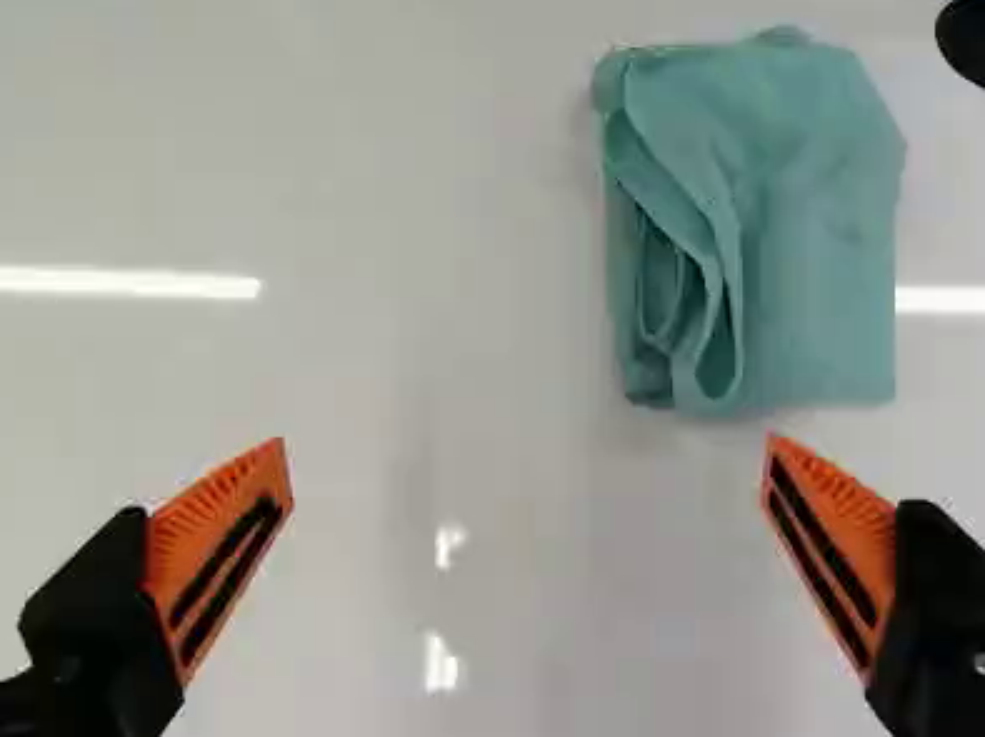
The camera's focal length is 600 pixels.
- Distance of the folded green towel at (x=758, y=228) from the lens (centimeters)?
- Roughly 33.7 cm.
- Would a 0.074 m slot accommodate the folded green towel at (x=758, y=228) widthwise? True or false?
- false
